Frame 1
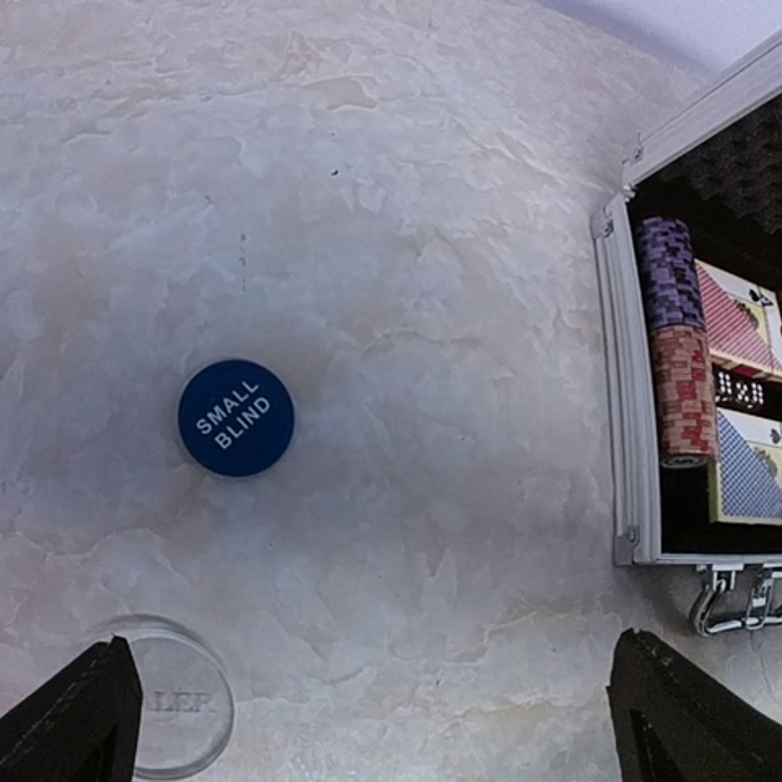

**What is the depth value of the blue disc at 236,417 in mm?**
232 millimetres

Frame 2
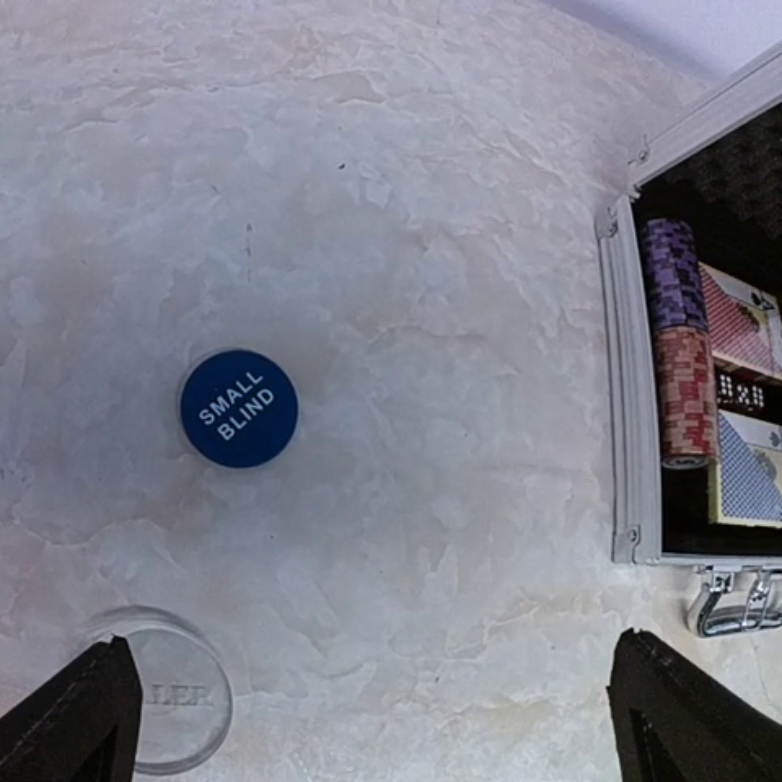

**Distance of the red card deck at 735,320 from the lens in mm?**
305 millimetres

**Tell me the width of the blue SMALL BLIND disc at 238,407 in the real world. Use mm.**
48 millimetres

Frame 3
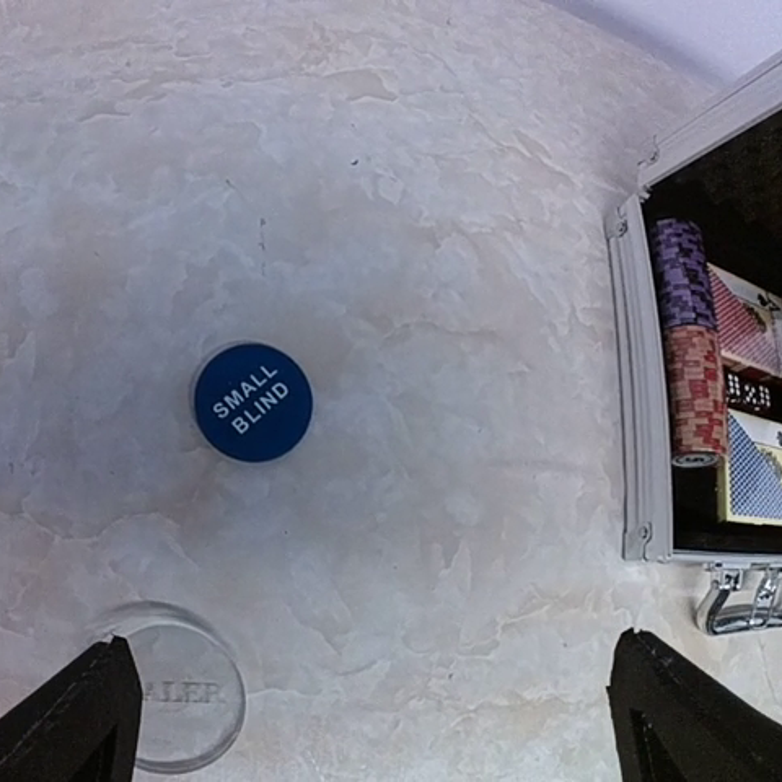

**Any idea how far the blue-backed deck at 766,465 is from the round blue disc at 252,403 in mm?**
284 millimetres

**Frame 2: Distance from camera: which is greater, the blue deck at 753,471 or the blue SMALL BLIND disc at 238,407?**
the blue deck

